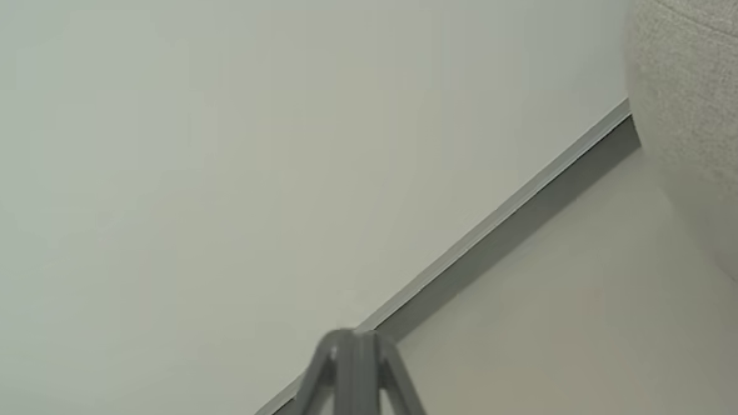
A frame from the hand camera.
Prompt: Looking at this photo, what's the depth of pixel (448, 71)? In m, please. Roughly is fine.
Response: 0.64 m or so.

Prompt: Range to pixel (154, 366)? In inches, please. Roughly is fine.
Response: It's about 29 in away.

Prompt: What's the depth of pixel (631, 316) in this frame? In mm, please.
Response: Looks like 605 mm.

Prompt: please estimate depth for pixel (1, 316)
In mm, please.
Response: Pixel (1, 316) sits about 670 mm away.

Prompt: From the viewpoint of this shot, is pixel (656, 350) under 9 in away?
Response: nope

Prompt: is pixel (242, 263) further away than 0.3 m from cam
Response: yep

